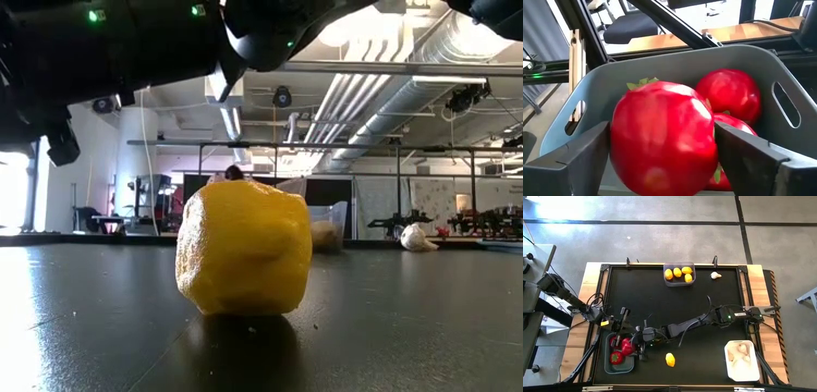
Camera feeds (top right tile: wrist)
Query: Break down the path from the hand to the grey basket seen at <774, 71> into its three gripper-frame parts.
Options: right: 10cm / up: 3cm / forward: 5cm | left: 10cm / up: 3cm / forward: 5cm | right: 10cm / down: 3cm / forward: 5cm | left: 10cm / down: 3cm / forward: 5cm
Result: right: 10cm / up: 3cm / forward: 5cm
